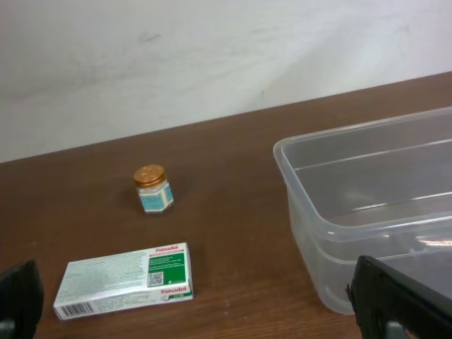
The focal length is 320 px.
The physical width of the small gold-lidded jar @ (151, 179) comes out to 3.7 centimeters.
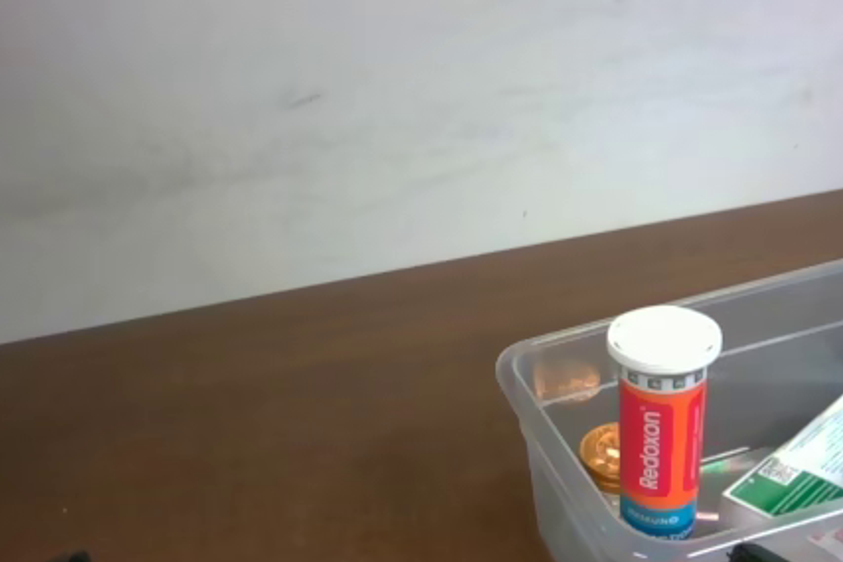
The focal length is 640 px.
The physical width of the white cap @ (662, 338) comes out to 3.4 centimeters.
